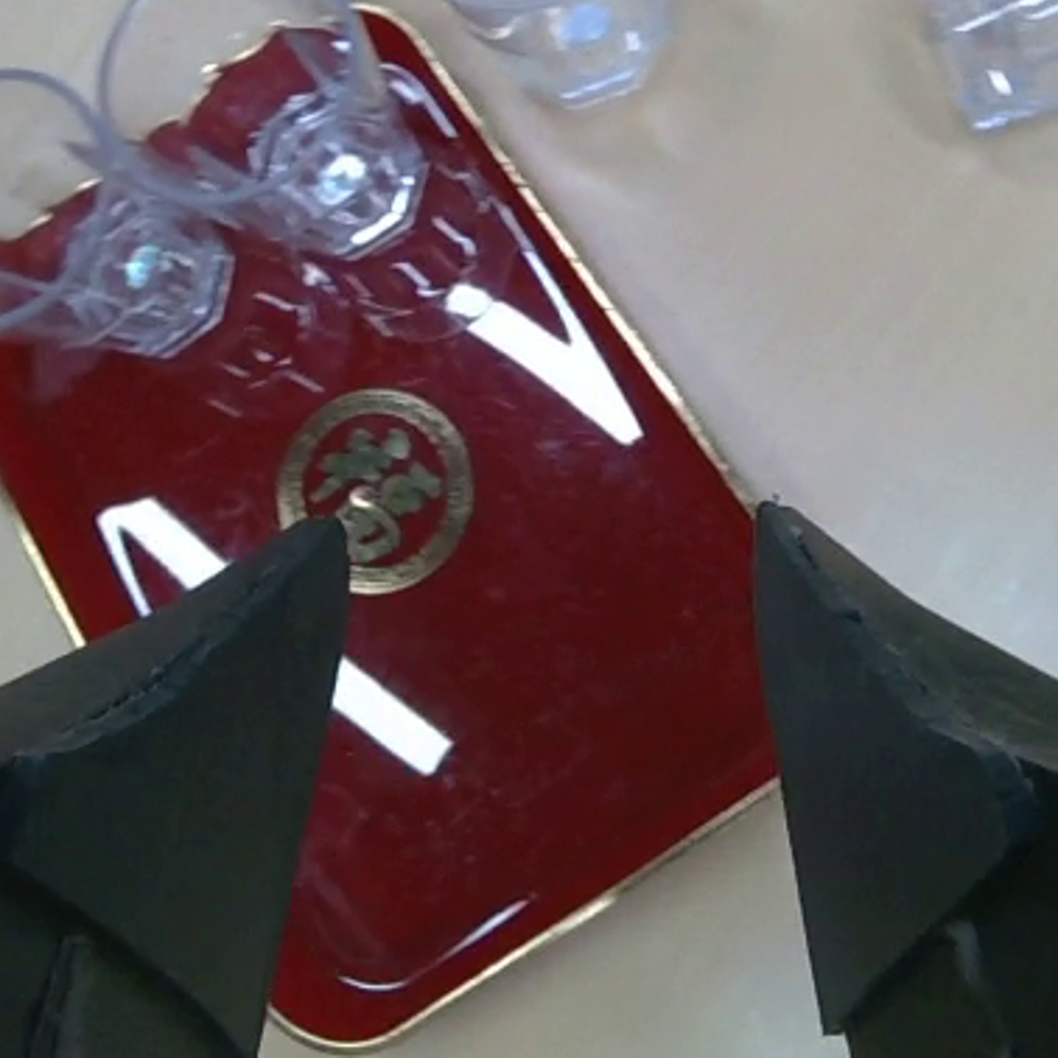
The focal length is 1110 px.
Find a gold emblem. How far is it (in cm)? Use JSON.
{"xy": [379, 463], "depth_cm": 30.0}
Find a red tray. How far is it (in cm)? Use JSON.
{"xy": [547, 706], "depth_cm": 28.0}
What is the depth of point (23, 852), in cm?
6.4
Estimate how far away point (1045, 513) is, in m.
0.269
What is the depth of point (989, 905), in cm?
6.2
